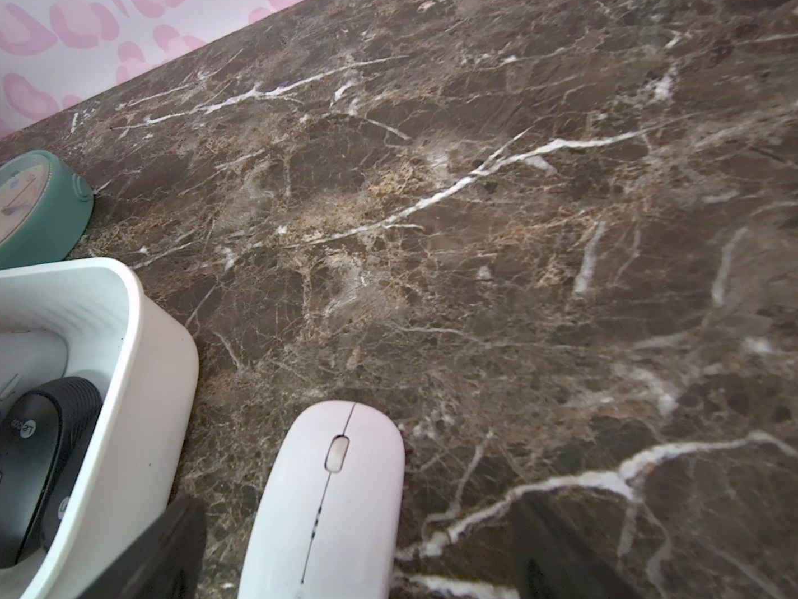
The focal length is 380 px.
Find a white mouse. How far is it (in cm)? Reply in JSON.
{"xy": [316, 577], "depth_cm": 14.0}
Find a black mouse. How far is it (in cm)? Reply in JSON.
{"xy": [50, 417], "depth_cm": 21.4}
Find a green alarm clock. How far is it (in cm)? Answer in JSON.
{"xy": [21, 221], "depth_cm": 31.0}
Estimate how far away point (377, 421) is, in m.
0.174
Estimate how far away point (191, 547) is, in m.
0.090
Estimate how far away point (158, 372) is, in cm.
18.9
